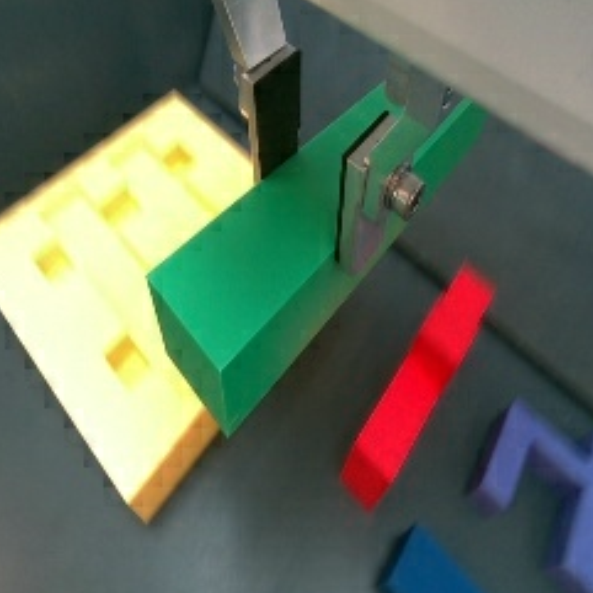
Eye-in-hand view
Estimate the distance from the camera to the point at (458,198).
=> 38.2 cm
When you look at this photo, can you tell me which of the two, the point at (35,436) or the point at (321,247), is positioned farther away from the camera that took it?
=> The point at (35,436)
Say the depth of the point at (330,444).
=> 32.2 cm
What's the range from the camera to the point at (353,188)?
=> 11.6 cm
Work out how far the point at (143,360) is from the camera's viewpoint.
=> 30.9 cm
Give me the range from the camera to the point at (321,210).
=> 15.6 cm
